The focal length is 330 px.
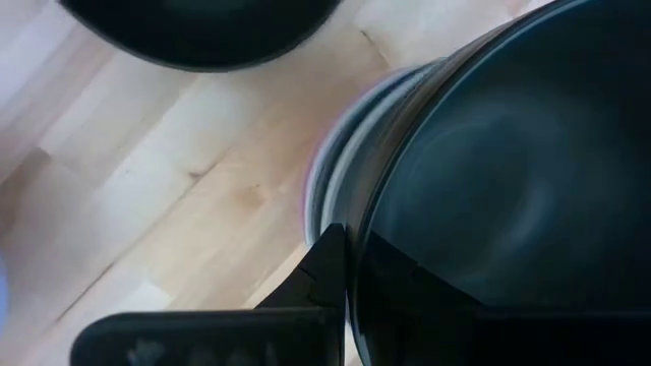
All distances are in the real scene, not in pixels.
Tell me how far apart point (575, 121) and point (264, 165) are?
0.18 meters

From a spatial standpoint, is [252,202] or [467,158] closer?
[467,158]

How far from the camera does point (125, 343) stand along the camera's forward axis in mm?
35

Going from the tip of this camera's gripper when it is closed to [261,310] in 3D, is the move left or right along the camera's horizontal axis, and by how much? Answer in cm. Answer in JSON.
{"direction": "left", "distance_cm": 1.7}

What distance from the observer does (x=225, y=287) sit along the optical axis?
0.25 meters

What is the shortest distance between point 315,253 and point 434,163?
0.07 metres

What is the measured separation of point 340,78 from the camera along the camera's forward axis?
0.23 metres

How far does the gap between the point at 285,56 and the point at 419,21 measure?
0.328 feet

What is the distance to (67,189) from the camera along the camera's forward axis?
217 mm

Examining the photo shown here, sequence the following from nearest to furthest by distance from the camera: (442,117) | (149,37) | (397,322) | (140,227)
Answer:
(397,322) → (442,117) → (149,37) → (140,227)

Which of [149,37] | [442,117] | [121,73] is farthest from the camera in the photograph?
[121,73]

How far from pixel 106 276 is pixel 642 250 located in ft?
1.00

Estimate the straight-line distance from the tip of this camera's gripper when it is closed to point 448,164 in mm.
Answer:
53

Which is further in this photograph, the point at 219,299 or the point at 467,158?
the point at 219,299

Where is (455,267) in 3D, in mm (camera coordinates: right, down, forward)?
(57, 38, 144)

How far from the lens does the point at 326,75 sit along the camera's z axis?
0.761 feet

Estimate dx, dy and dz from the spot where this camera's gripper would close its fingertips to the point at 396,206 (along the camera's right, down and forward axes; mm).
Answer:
(19, -8, 24)

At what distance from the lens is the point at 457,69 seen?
0.254ft

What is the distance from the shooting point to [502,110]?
12.7 cm

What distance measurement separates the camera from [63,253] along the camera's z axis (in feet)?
0.74

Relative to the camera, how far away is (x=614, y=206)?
0.446 ft

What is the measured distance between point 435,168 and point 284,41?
9.2cm

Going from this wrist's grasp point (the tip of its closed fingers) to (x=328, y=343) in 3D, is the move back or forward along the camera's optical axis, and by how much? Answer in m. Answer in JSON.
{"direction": "back", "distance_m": 0.073}

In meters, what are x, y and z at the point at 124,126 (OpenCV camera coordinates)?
(-0.131, -0.036, 0.215)

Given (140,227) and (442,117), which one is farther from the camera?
(140,227)

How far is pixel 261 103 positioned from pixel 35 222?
0.17m

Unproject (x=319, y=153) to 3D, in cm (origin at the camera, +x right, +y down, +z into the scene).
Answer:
(-0.3, -2.1, 24.3)
